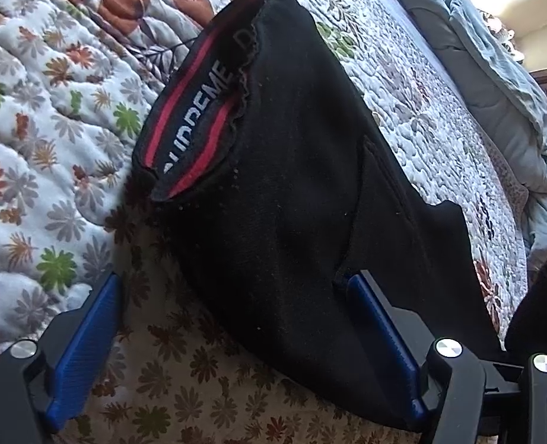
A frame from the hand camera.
pixel 306,331 depth value:
5.9 in
lens-to-pixel 43,377 distance:
2.5 in
depth of pixel 544,205:
38.4 in
closest to lens, pixel 528,165 or pixel 369,40:
pixel 369,40
pixel 306,331 → pixel 369,40 length:
16.6 in
